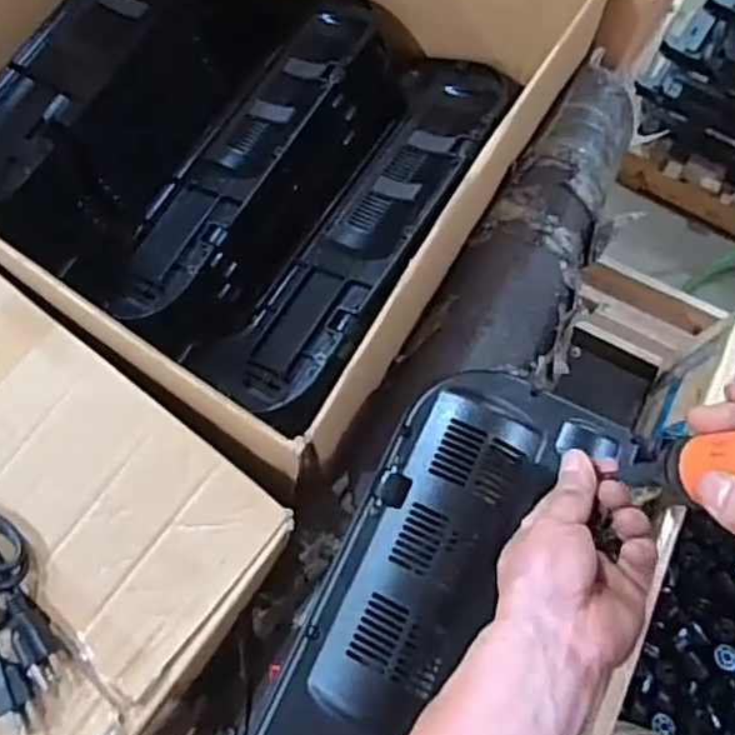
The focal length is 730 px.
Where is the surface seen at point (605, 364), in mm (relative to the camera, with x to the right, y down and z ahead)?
(265, -6, 862)

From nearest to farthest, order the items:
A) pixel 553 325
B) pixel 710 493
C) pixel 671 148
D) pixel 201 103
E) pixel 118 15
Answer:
pixel 710 493, pixel 553 325, pixel 118 15, pixel 201 103, pixel 671 148

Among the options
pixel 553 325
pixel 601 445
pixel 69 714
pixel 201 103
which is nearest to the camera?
pixel 69 714

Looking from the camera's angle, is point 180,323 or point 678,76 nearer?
point 180,323

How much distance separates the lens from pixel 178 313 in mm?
748

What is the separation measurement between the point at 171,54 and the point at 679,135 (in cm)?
122.5

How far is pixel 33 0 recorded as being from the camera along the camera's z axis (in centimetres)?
77.0

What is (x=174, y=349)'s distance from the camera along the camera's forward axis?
0.760 metres

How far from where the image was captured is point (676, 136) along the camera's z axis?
5.281ft

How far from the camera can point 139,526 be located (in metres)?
0.547

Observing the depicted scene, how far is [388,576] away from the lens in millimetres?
536

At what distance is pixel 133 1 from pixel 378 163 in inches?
12.52

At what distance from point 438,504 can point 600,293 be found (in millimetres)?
473

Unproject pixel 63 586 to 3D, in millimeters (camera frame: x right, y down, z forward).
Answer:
(-227, 162, 536)

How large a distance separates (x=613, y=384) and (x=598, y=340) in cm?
5.2

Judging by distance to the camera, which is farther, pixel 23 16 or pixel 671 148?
pixel 671 148

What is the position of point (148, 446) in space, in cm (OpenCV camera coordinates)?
(-17.0, 6.1, 55.8)

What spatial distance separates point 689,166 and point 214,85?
1145 mm

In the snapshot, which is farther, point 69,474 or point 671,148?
point 671,148

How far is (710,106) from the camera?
1591 mm

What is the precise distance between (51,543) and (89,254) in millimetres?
377

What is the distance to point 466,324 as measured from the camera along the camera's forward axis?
26.09 inches

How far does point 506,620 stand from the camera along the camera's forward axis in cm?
45.8
